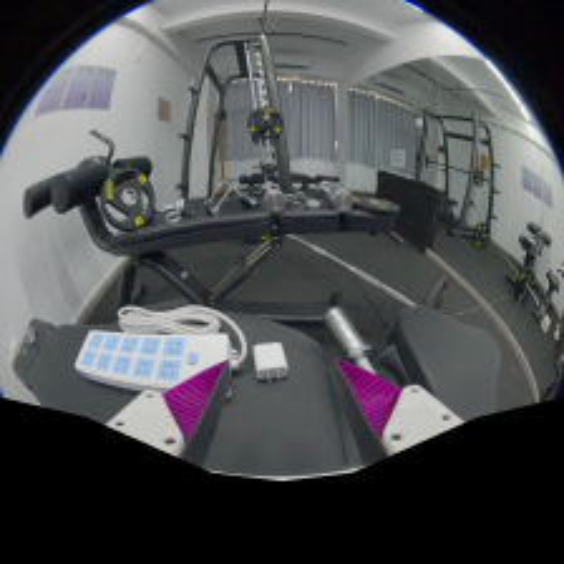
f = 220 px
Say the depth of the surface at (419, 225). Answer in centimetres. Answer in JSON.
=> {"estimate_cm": 196.3}
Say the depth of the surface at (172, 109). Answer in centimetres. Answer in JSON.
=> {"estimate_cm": 202.2}
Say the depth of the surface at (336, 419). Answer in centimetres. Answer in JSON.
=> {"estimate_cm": 24.5}
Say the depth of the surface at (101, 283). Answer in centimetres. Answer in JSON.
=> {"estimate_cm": 126.2}
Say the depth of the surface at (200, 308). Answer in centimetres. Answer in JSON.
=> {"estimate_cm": 34.1}
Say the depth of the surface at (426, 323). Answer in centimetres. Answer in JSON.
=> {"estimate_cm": 37.7}
